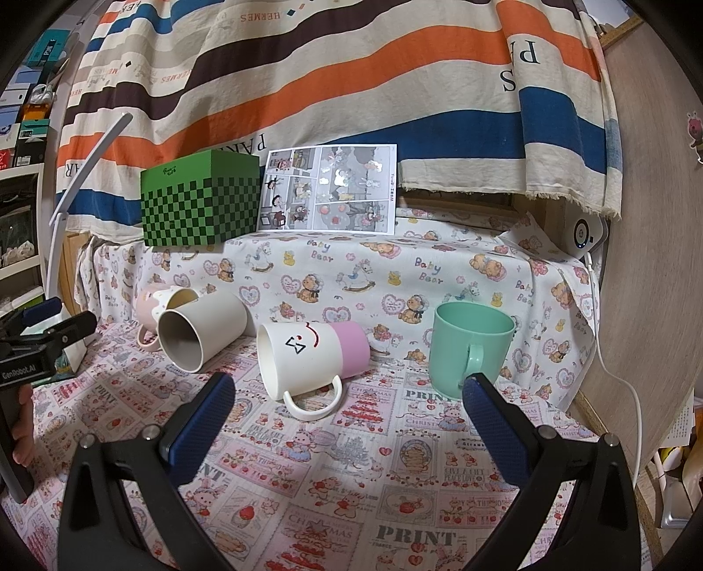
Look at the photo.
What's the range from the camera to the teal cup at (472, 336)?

approximately 22.4 centimeters

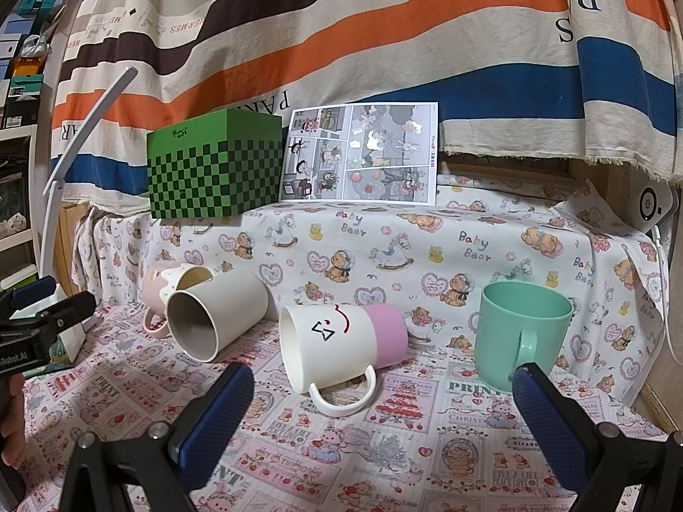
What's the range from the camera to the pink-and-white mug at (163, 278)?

approximately 32.2 centimeters

